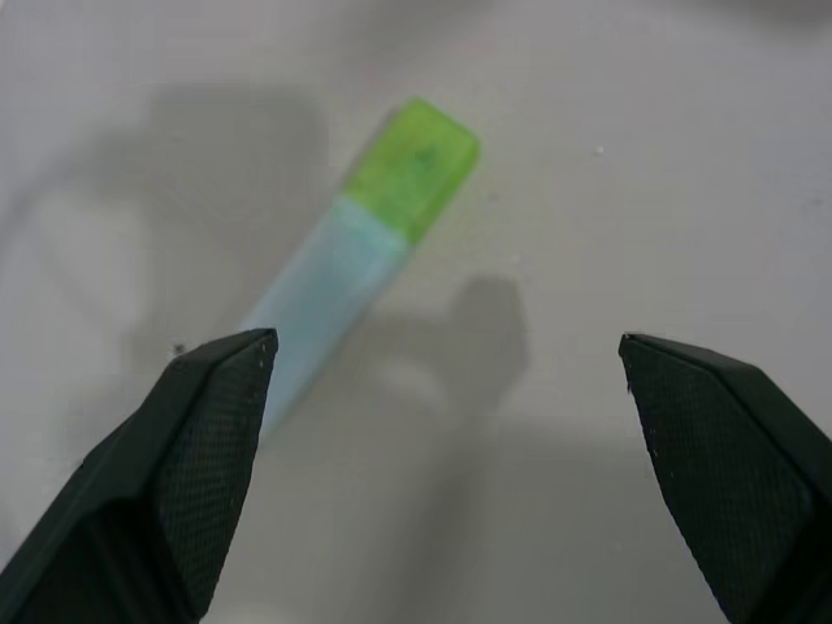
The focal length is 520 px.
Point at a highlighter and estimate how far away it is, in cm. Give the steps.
Pixel: (367, 243)
Opposite edges: (305, 240), (379, 294)
Size in the image = √((379 - 305)² + (294 - 240)²) = 92 px
Real size ≈ 2.6 cm
Depth = focal length × real size / size in the image = 520 × 2.6 / 92 = 14.7 cm
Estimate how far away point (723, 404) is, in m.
0.071
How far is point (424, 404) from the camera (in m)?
0.140
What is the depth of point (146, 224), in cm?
15.6
